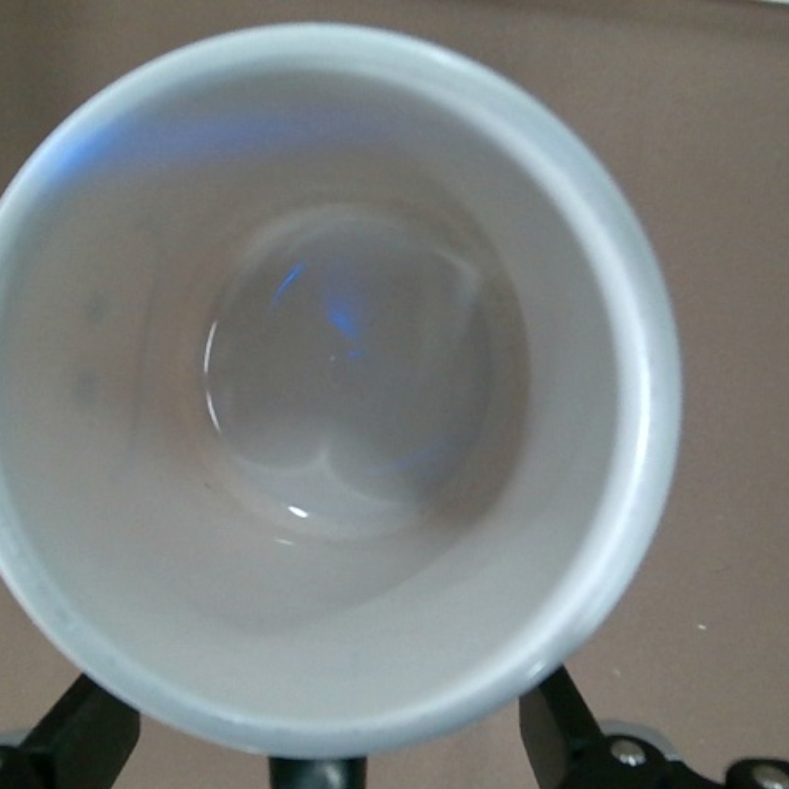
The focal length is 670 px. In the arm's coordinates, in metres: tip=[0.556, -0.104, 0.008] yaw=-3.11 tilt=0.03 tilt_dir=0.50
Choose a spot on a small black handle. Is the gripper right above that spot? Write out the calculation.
Small black handle: pixel (318, 786)
Going straight down, the gripper lands at: (329, 657)
Error right in the image ~ 0.002 m
Error up in the image ~ 0.003 m
Image right, in the arm's axes = (cos(yaw), sin(yaw)) = (cos(-3.11), sin(-3.11)) = (-1.000, -0.032)
Image up, in the arm's axes = (-sin(yaw), cos(yaw)) = (0.032, -1.000)
Move = error right * image right + error up * image up = 0.002 * (-1.000, -0.032) + 0.003 * (0.032, -1.000) = (-0.002, -0.003) m
Goal = tip + move = (0.556, -0.104) + (-0.002, -0.003) = (0.554, -0.107) m
Distance to move = sqrt((-0.002)**2 + (-0.003)**2) = 0.004 m
Lined up (within 0.02 m)? 0.004 < 0.02, so yes
